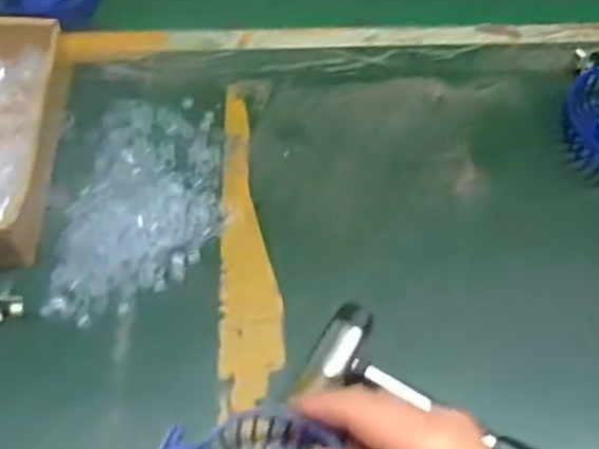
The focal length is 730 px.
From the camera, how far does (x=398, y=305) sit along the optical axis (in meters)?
0.486

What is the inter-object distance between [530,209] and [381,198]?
0.103 meters

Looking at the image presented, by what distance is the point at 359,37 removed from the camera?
568 millimetres

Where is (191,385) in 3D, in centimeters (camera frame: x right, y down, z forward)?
(-6.4, 9.3, 44.9)

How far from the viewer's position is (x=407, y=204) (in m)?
0.500

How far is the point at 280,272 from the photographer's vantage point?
48.0cm

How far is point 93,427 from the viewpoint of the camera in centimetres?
43.2

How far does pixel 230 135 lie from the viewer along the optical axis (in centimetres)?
51.4

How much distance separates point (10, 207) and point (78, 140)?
0.084m

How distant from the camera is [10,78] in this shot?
1.657ft

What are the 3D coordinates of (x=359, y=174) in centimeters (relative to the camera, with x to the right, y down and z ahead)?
(4.2, -3.6, 51.1)

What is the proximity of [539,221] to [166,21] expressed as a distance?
60.6 centimetres

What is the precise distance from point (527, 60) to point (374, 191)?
171 mm

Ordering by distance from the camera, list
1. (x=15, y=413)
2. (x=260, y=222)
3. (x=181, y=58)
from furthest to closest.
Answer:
1. (x=181, y=58)
2. (x=260, y=222)
3. (x=15, y=413)

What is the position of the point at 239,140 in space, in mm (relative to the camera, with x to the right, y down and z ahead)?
(-43, -61, 514)

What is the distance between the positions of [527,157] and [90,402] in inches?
13.16

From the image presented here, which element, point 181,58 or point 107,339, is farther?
point 181,58

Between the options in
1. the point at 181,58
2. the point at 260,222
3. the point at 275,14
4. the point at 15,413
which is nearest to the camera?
the point at 15,413

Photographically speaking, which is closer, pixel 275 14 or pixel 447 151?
pixel 447 151

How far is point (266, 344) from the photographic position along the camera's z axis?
449 millimetres

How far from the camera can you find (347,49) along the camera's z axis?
1.839ft

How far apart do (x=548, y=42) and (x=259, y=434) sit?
0.370 m
